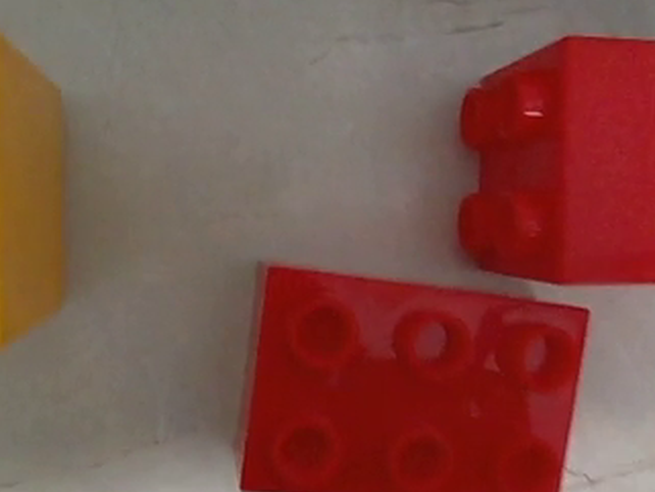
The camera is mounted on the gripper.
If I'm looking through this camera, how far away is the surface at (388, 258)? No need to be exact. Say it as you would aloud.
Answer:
One hundred thirty millimetres.
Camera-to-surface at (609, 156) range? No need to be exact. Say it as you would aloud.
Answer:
One hundred two millimetres.
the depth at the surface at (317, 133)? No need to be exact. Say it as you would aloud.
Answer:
One hundred twenty-eight millimetres.
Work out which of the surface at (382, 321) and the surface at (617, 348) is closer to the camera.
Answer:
The surface at (382, 321).
